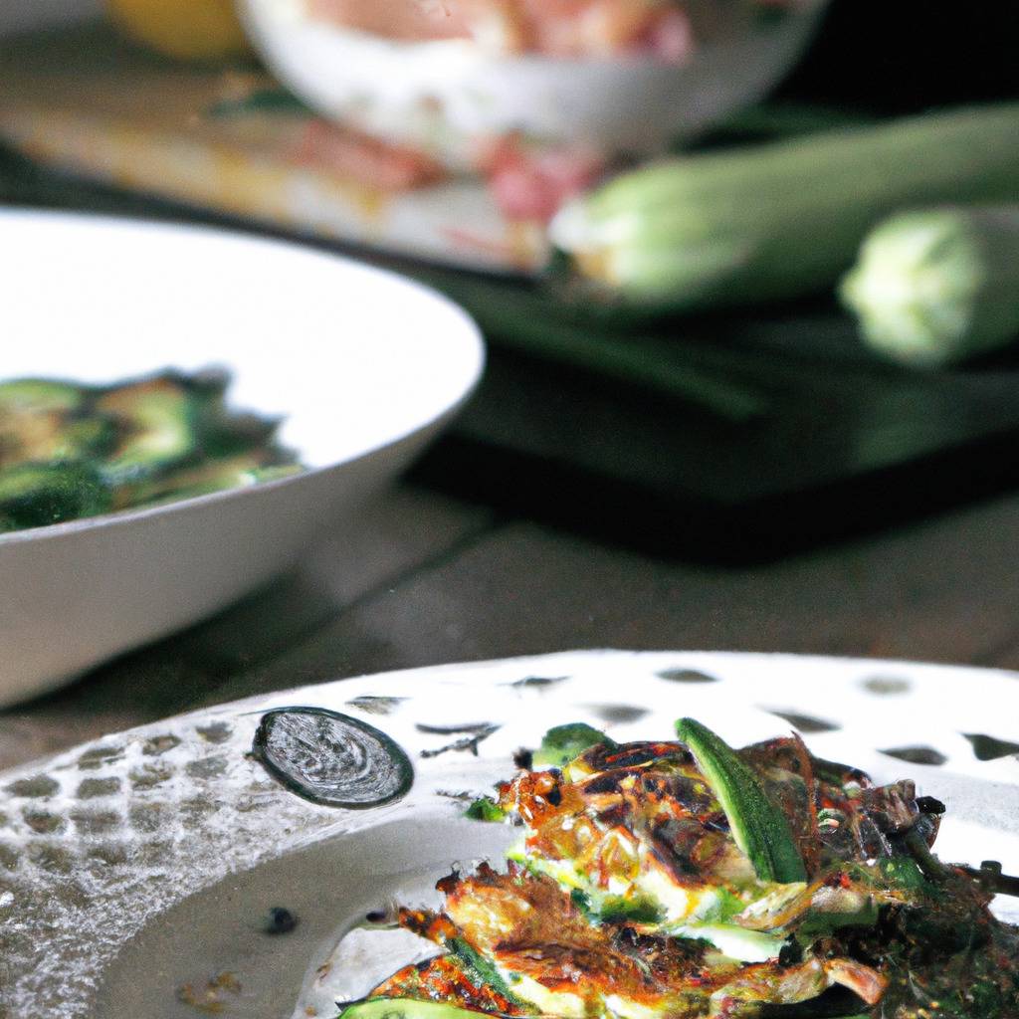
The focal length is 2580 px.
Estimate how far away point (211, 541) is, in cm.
72.5
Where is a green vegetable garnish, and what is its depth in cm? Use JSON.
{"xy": [745, 806], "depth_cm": 56.1}
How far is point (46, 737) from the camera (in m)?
0.738
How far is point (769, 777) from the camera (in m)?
0.578
